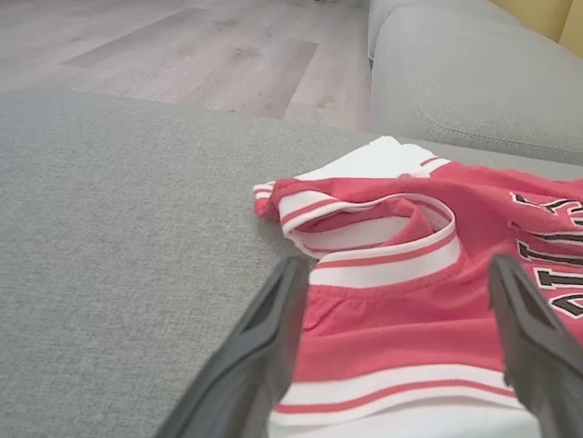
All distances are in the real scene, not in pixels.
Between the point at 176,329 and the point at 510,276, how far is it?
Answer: ~0.161 m
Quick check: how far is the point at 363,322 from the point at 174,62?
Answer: ~1.741 m
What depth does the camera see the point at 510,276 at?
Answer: ~0.088 m
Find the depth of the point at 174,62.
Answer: ~1.775 m
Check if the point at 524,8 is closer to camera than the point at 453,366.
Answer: No
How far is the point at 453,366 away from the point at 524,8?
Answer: ~2.045 m
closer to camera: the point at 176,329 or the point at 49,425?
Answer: The point at 49,425
